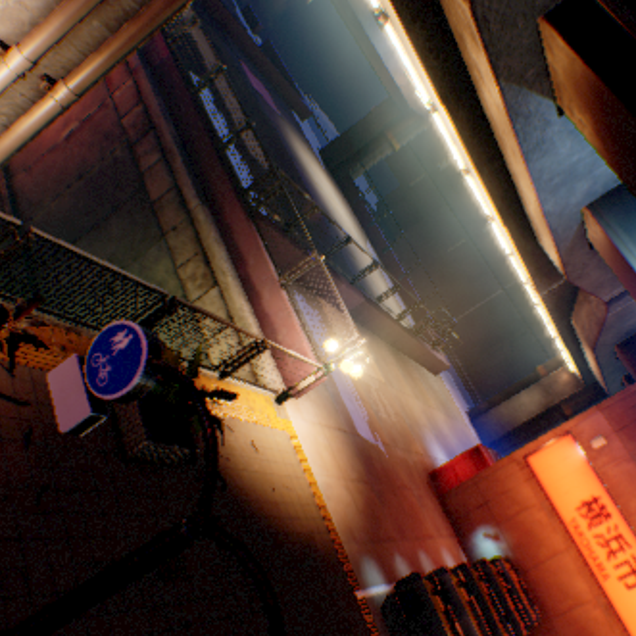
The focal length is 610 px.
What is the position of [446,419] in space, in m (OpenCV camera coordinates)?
(6.16, 4.84, 28.23)

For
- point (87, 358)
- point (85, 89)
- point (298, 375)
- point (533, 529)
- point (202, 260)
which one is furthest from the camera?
point (533, 529)

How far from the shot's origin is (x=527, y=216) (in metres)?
14.6

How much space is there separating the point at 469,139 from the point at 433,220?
40.4 metres

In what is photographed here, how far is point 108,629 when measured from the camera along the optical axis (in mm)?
6602

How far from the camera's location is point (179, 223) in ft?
56.7

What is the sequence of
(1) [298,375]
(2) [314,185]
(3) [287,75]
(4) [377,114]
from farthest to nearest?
(3) [287,75], (4) [377,114], (2) [314,185], (1) [298,375]

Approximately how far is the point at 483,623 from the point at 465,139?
9.98 m

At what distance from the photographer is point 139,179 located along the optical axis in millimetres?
18690

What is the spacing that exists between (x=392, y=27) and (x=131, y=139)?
37.6 feet

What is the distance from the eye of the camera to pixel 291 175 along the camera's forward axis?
30.5 m

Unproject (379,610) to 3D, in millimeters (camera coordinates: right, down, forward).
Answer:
(1257, 5780, 11781)

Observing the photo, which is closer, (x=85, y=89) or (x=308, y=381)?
(x=85, y=89)

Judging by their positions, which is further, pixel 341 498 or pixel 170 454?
pixel 341 498

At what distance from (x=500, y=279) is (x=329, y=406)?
111 feet

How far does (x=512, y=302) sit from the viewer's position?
153ft

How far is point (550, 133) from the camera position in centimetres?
999

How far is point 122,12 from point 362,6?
29292mm

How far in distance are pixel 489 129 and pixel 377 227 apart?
1153 inches

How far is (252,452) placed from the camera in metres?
11.4

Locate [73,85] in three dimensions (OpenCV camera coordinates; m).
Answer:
(-2.50, -2.40, 6.81)

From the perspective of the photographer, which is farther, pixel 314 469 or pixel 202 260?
pixel 202 260

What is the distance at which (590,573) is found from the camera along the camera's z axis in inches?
656
